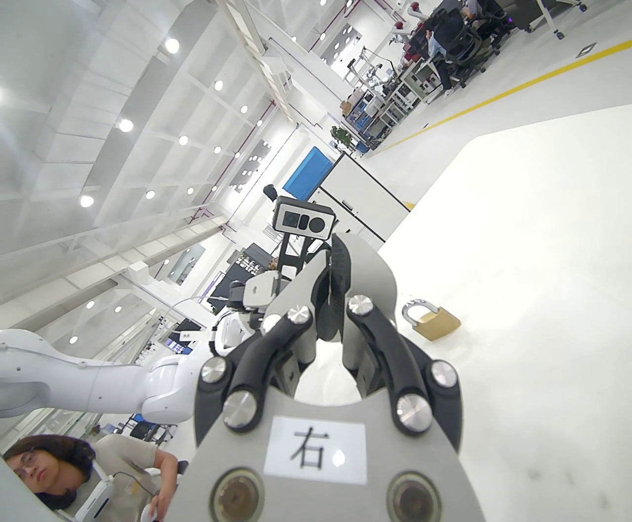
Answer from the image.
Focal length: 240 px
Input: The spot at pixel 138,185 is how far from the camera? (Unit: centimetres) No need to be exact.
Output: ~364 cm
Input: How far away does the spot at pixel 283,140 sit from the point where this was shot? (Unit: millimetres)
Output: ~5539 mm
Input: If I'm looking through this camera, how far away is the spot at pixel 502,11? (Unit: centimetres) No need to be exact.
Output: ~288 cm
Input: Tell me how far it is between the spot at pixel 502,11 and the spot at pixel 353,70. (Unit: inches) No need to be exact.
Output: ~108 in
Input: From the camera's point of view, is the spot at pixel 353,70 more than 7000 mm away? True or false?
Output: false
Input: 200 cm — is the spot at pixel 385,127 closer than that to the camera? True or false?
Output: false
